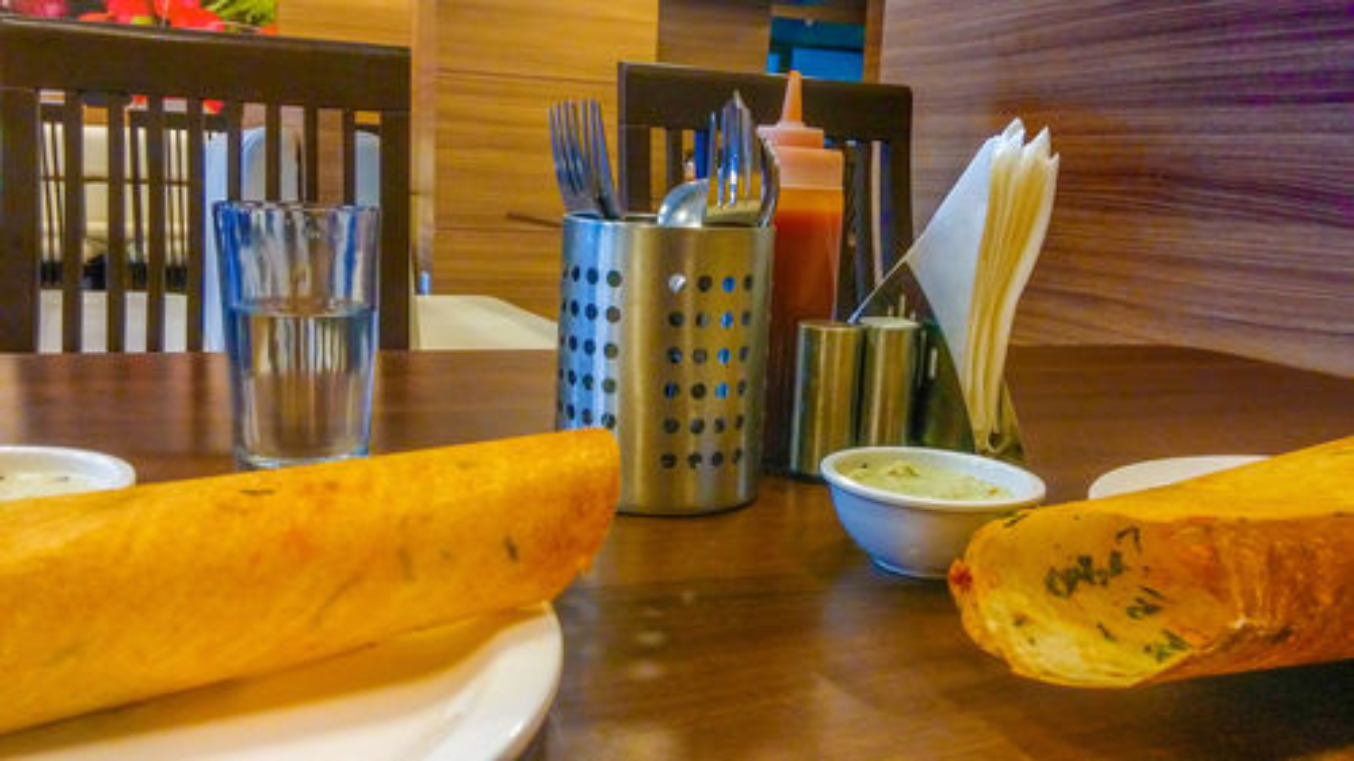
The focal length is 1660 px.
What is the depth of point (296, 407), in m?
0.792
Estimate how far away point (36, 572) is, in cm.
54.0
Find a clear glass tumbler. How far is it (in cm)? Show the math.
Location: (299, 329)
Endpoints: (296, 204), (301, 461)
Apparent span = sqrt((301 - 296)**2 + (461 - 204)**2) = 257 px
Real span ~ 12.2 cm
Distance from the camera = focal length * real span / apparent span = 1660 * 12.2 / 257 = 78.8 cm
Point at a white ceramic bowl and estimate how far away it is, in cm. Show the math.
Location: (922, 515)
Endpoints: (838, 513), (1041, 499)
Apparent span = sqrt((1041 - 838)**2 + (513 - 499)**2) = 203 px
Real span ~ 8.6 cm
Distance from the camera = focal length * real span / apparent span = 1660 * 8.6 / 203 = 70.3 cm
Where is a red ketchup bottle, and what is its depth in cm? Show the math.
Location: (800, 255)
Endpoints: (781, 469), (797, 71)
Apparent span = sqrt((797 - 781)**2 + (469 - 71)**2) = 398 px
Real span ~ 20.5 cm
Distance from the camera = focal length * real span / apparent span = 1660 * 20.5 / 398 = 85.5 cm
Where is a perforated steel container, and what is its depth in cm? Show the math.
Location: (667, 356)
Endpoints: (643, 218), (694, 513)
Apparent span = sqrt((694 - 643)**2 + (513 - 218)**2) = 299 px
Real span ~ 13.9 cm
Distance from the camera = focal length * real span / apparent span = 1660 * 13.9 / 299 = 77.2 cm
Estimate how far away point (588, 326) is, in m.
0.782
